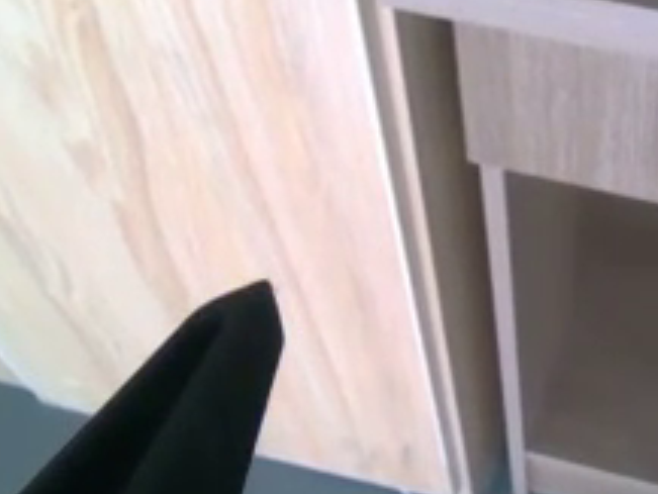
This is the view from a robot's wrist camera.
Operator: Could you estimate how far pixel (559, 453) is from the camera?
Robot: 0.906 meters.
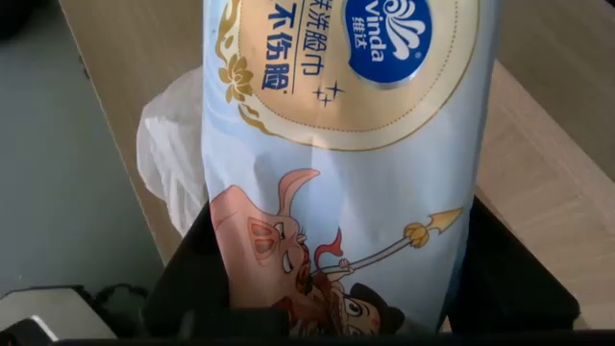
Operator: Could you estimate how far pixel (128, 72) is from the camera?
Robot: 0.506 meters.
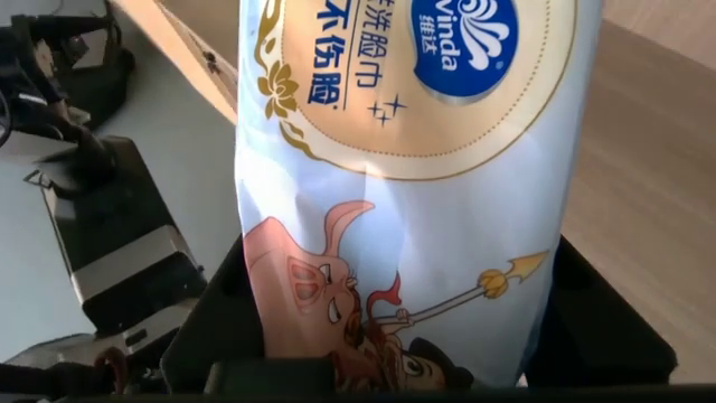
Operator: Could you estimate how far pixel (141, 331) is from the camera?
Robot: 0.483 meters.
